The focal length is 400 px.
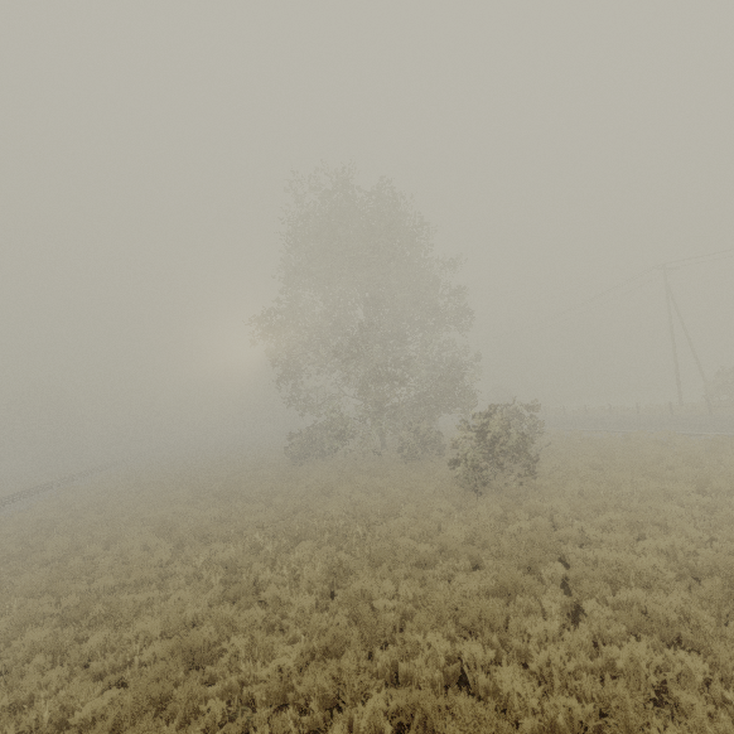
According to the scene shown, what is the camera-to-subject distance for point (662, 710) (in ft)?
15.9

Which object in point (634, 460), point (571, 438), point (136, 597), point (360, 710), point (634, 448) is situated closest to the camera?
point (360, 710)

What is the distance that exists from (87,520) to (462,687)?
19.7 metres

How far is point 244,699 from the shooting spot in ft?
19.6

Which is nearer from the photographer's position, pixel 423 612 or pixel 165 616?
pixel 423 612

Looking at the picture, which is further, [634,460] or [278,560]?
[634,460]

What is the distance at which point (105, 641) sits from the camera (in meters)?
7.69

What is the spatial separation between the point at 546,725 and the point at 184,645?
582cm

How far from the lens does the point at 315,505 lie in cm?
1547

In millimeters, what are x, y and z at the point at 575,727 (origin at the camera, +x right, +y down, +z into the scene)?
(2461, 4248, 4596)

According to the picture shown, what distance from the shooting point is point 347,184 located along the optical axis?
24732 mm

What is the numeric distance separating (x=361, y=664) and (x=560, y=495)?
376 inches

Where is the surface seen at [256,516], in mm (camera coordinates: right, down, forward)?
(-4194, 5723, 15275)

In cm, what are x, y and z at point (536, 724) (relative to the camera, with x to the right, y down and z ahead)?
(200, 422, 460)

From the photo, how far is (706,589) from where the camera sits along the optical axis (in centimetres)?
633

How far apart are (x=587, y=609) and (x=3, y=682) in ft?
32.6

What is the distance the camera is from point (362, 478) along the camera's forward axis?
19552mm

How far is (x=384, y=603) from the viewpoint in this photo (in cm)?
757

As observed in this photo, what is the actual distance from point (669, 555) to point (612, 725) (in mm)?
5446

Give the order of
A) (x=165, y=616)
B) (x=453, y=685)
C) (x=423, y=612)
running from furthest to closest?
(x=165, y=616), (x=423, y=612), (x=453, y=685)

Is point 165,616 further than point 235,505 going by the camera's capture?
No

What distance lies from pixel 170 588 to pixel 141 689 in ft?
14.4
